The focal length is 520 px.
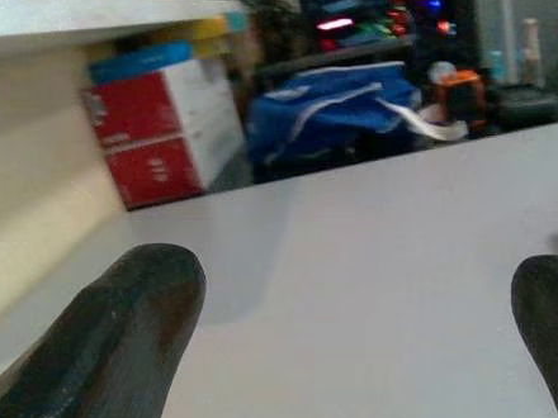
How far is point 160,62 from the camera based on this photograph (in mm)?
813

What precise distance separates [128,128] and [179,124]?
8.1 cm

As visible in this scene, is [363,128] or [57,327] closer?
[57,327]

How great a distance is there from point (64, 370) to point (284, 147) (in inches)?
30.76

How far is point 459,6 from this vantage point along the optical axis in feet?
3.476

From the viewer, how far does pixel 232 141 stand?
98.9 cm

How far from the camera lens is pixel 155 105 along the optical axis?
802 mm

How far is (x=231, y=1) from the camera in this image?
100.8cm

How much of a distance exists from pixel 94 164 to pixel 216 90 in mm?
264

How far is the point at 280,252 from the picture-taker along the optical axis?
1.712 ft

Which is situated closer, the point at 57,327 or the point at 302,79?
the point at 57,327

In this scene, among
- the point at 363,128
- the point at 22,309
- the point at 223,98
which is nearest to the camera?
the point at 22,309

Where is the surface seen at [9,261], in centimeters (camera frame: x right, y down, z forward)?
(-30.7, 6.1, 61.2)

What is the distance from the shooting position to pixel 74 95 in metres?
0.805

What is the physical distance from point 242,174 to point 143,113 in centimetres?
18.8

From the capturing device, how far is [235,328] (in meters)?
0.412

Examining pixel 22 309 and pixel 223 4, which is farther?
pixel 223 4

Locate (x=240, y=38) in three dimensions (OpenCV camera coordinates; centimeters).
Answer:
(-7.9, -35.6, 109.5)

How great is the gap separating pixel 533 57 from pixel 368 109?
479mm

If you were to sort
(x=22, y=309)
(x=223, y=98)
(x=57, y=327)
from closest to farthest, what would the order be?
(x=57, y=327), (x=22, y=309), (x=223, y=98)

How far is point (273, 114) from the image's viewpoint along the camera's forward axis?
82.1 centimetres

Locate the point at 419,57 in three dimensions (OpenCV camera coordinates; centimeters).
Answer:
(26.2, -28.3, 95.3)

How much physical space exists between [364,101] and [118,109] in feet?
1.236
